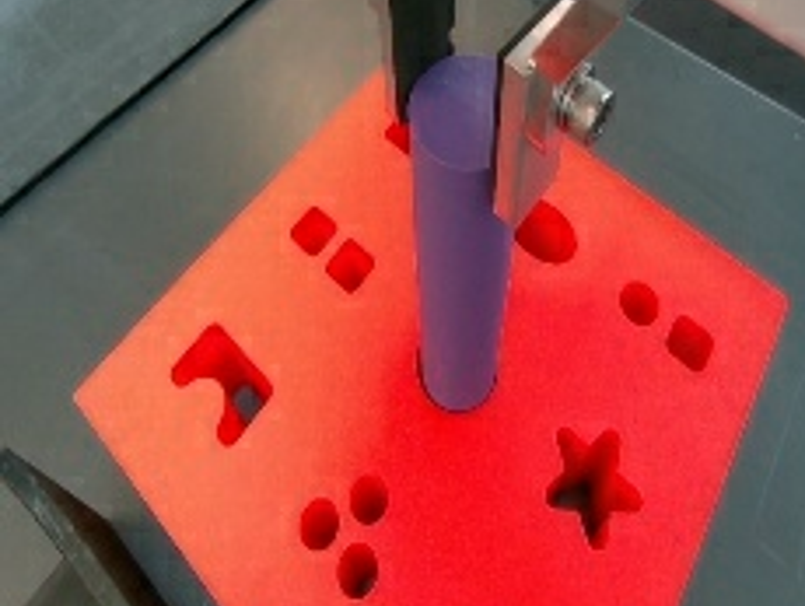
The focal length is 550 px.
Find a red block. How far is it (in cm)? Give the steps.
Location: (271, 411)
Edge pixels: (148, 316), (706, 525)
Size in pixels = sqrt((706 - 148)**2 + (525 - 316)**2) = 596 px
True size ~ 24.3 cm
Distance from the camera = focal length * true size / size in pixels = 550 * 24.3 / 596 = 22.4 cm
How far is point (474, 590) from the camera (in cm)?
19.9
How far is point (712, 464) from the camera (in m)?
0.219
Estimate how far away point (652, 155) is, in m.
0.357
